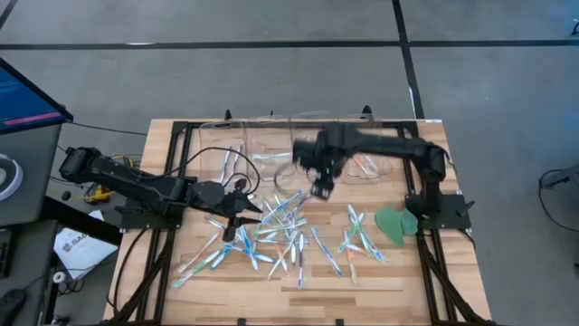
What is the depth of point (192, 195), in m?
0.74
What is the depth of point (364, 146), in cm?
65.0
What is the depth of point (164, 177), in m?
0.74
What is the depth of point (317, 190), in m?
0.79
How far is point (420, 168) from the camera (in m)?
0.68
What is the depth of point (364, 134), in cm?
66.3
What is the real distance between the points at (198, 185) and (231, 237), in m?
0.17
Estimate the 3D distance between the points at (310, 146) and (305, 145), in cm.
1.4
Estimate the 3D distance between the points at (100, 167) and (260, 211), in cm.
42.4
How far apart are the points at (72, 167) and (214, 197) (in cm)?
35.4
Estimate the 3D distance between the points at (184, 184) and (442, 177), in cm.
65.3
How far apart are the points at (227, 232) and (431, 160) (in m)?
0.55
